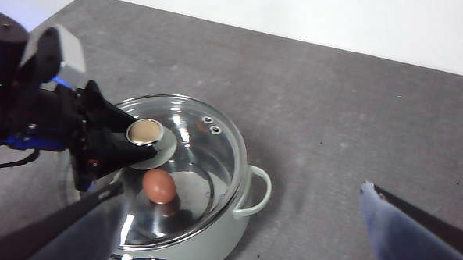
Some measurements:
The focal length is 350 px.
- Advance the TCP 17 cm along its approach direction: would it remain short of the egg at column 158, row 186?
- Yes
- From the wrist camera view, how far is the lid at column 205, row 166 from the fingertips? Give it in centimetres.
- ~42.6 cm
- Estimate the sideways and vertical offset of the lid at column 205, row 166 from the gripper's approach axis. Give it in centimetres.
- Left by 6.0 cm / down by 19.3 cm
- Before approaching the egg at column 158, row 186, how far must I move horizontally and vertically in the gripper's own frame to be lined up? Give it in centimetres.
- Left by 11.4 cm / down by 17.9 cm
